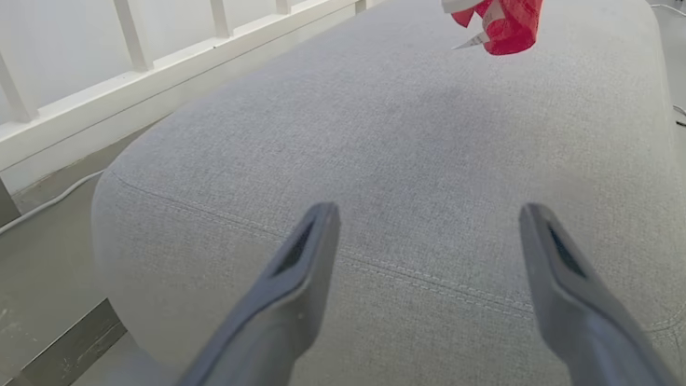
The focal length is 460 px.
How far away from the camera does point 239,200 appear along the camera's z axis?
0.377 metres

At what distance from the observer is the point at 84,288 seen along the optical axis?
0.655m

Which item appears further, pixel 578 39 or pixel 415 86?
pixel 578 39

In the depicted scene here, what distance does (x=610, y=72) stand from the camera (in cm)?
48.0

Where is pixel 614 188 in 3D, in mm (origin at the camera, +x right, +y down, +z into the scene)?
(217, -4, 336)

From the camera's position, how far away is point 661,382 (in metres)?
0.057

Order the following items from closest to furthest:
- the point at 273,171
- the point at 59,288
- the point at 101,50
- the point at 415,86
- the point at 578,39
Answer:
the point at 273,171 < the point at 415,86 < the point at 578,39 < the point at 59,288 < the point at 101,50

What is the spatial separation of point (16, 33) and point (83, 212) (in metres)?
0.312

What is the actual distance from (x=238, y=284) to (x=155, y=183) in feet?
0.388

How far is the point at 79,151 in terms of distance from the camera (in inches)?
36.70

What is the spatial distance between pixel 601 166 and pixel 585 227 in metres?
0.081

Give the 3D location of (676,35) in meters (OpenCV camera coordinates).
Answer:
(1.402, -0.670, 1.713)

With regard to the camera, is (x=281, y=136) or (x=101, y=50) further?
(x=101, y=50)

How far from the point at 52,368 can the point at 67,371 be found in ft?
0.076

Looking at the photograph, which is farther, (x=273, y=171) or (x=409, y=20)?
(x=409, y=20)

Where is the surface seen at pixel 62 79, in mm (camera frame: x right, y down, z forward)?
(-505, -207, 897)

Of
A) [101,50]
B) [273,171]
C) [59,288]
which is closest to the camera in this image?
[273,171]

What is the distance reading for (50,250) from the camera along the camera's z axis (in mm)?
722

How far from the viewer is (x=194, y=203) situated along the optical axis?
1.275 ft

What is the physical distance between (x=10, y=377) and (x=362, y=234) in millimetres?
468

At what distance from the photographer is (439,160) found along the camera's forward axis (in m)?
0.370

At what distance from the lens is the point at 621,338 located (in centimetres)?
6.5

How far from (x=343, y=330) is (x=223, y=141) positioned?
200 millimetres
